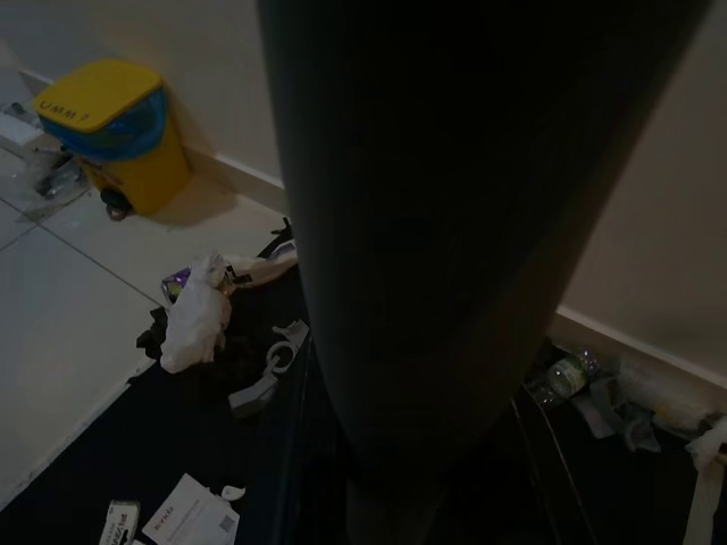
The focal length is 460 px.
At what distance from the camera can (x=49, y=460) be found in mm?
588

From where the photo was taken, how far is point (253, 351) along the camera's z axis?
2.083 feet

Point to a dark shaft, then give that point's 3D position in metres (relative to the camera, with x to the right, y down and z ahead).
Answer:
(454, 227), at (0.009, -0.005, 0.047)

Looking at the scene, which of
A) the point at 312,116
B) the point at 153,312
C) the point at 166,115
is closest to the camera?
the point at 312,116

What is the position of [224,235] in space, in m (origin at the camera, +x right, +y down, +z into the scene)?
(-0.253, -0.067, 0.806)

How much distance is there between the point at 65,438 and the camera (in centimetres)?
60.5

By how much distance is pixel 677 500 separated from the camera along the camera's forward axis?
0.520 metres

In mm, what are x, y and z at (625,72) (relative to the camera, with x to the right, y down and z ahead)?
(22, -17, 39)

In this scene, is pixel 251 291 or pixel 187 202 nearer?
pixel 251 291

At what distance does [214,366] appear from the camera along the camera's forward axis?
621 millimetres

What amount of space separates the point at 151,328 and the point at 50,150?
1.739 ft

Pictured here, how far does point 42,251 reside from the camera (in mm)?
816

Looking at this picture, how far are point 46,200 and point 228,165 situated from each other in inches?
15.05

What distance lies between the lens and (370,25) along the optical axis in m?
0.038

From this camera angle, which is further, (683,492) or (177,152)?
(177,152)

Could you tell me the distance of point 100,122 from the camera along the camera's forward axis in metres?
0.714

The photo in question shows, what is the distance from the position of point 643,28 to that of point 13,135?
45.94 inches

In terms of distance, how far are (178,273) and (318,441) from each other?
27.43 inches
